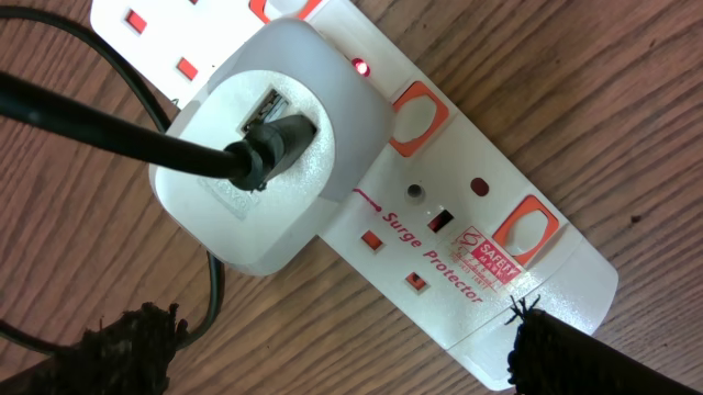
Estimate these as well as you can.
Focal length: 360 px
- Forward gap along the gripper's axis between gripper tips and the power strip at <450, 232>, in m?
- Close to 0.034 m.
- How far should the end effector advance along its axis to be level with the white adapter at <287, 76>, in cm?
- 1.5 cm ahead.
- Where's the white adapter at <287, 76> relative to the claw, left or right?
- For the white adapter at <287, 76>, it's left.
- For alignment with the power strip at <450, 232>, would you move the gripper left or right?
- Pretty sure it's right.
